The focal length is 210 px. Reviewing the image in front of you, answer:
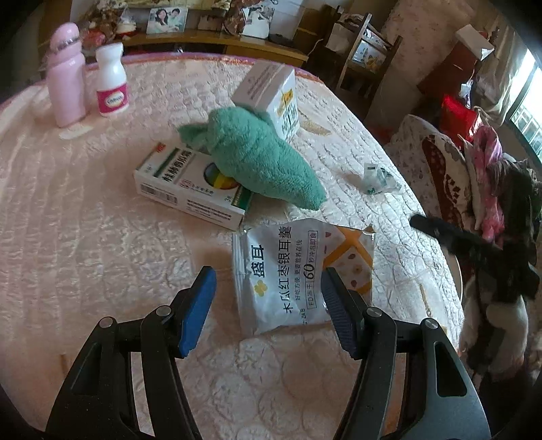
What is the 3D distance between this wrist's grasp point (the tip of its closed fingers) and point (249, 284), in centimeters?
1.4

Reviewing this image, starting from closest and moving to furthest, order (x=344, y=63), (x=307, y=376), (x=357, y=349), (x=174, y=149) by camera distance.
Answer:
1. (x=357, y=349)
2. (x=307, y=376)
3. (x=174, y=149)
4. (x=344, y=63)

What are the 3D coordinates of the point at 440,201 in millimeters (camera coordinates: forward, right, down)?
(611, 677, -79)

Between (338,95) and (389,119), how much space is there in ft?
1.692

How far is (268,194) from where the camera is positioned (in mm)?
160

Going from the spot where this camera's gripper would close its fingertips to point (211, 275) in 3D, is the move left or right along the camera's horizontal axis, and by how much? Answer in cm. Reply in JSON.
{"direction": "left", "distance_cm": 3.1}

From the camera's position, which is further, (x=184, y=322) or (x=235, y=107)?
(x=235, y=107)

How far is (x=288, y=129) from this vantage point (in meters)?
0.207

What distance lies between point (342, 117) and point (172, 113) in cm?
34.7

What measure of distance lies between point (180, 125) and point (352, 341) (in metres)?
0.279

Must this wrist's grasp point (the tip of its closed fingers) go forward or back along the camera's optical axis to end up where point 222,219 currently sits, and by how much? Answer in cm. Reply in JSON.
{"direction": "forward", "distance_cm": 3.5}

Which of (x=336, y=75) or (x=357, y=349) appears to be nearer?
(x=357, y=349)

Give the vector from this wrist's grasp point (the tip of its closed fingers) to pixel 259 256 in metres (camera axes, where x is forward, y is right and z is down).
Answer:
(0.017, -0.006, -0.010)

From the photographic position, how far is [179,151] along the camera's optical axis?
169 mm

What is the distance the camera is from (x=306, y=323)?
5.37 inches

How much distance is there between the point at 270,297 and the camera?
0.134 meters

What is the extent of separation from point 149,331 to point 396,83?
5.917 ft

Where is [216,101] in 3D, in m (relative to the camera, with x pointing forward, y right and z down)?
(0.287, -0.083, -0.193)

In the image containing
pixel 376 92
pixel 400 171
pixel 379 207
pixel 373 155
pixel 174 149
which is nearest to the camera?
pixel 174 149

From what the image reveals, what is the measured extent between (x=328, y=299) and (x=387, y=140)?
1360 mm

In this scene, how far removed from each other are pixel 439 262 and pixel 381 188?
16.3 centimetres

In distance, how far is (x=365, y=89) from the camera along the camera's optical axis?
3.898ft

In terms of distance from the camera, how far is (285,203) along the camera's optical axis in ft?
0.688

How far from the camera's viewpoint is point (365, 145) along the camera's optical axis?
35.7 cm

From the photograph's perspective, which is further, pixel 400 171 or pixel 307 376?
pixel 400 171

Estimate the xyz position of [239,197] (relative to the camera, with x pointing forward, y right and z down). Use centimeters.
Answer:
(16.3, -2.3, -1.9)

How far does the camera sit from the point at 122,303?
0.116 meters
